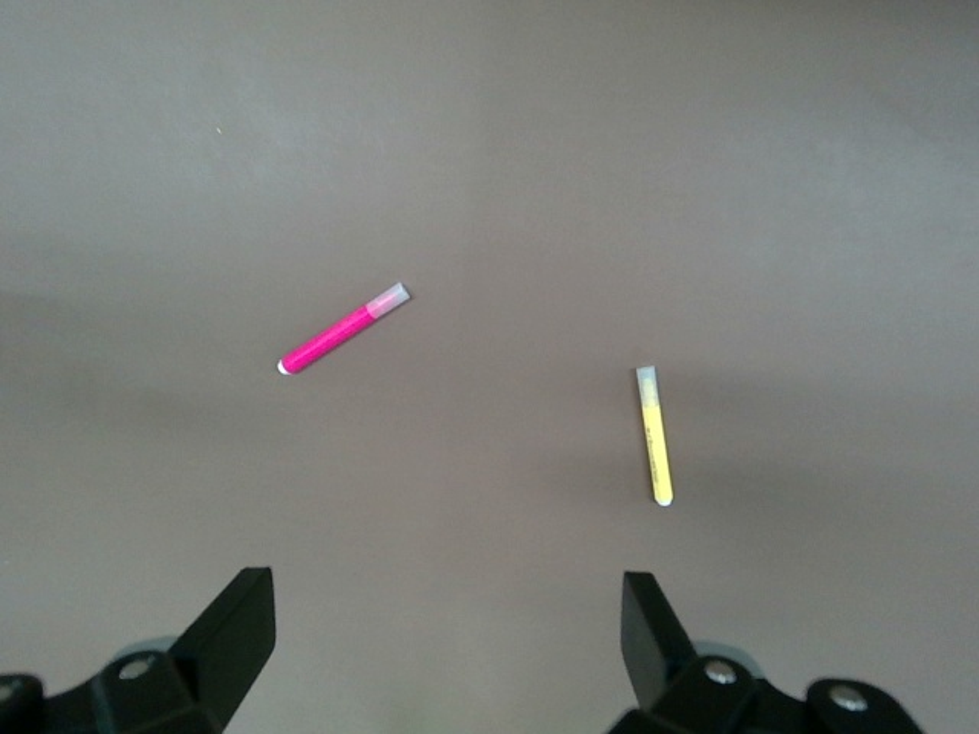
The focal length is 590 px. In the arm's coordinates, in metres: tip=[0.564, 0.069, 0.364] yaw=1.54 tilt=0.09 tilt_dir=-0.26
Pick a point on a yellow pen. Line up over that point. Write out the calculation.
Yellow pen: at (647, 373)
Going straight down, the gripper lands at: (485, 353)
Offset right in the picture: about 0.144 m
Offset up in the picture: about -0.021 m
Picture right, in the arm's axes = (cos(yaw), sin(yaw)) = (cos(1.54), sin(1.54)) = (0.031, 1.000)
Picture up, in the arm's axes = (-sin(yaw), cos(yaw)) = (-1.000, 0.031)
Move = offset right * picture right + offset up * picture up = 0.144 * (0.031, 1.000) + (-0.021) * (-1.000, 0.031) = (0.025, 0.143) m
Target = tip + move = (0.564, 0.069) + (0.025, 0.143) = (0.589, 0.212) m
Distance to move = sqrt(0.025^2 + 0.143^2) = 0.145 m
Lined up before moving (within 0.02 m)? 0.145 >= 0.02, so no
